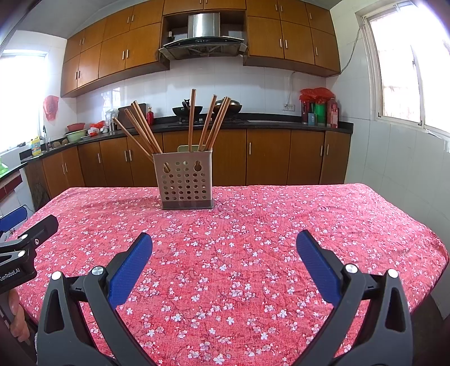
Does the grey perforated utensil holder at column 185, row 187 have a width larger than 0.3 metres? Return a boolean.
false
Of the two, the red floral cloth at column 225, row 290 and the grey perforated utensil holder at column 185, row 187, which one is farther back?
the grey perforated utensil holder
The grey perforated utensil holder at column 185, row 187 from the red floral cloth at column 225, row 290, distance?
25.1 centimetres
